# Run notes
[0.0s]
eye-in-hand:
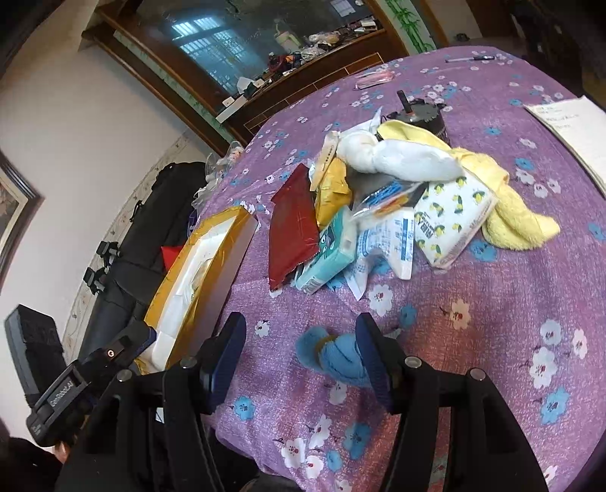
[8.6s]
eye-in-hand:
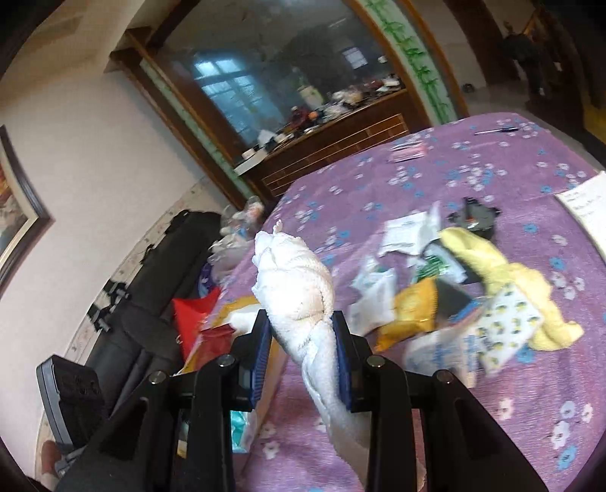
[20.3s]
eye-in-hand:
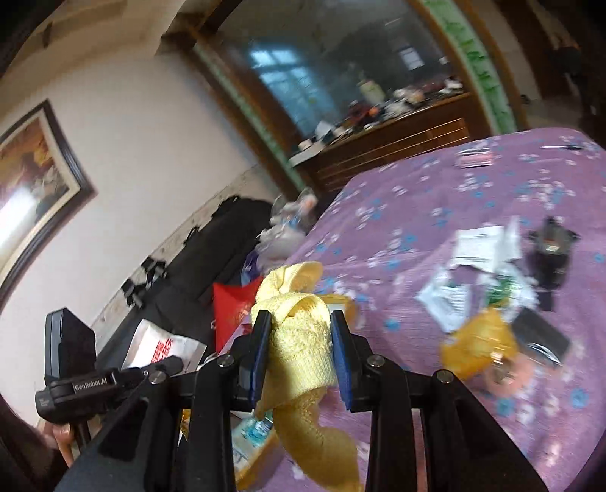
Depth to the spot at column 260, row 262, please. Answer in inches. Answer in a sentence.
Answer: I'd estimate 46.3 inches.
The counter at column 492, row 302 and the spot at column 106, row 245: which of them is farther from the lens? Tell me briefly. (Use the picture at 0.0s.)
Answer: The spot at column 106, row 245, by depth.
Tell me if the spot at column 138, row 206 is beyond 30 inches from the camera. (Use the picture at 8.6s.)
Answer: Yes
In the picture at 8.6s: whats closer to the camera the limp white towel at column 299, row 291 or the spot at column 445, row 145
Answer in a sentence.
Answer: The limp white towel at column 299, row 291 is closest.
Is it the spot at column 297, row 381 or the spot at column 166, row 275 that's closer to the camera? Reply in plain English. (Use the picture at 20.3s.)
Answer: The spot at column 297, row 381, by the look of it.
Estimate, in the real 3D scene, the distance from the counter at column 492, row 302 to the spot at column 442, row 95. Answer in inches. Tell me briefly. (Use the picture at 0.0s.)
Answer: About 14.5 inches.
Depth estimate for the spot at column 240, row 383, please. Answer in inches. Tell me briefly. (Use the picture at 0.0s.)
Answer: 7.9 inches.
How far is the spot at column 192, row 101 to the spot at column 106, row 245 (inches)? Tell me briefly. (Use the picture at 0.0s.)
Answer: Looks like 46.6 inches.
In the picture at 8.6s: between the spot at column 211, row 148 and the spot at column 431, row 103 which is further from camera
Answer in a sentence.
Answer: The spot at column 211, row 148 is deeper.
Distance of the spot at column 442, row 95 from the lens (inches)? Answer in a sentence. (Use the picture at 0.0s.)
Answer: It's about 11.0 inches away.
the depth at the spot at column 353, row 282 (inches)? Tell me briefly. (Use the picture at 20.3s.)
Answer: Somewhere near 14.9 inches.
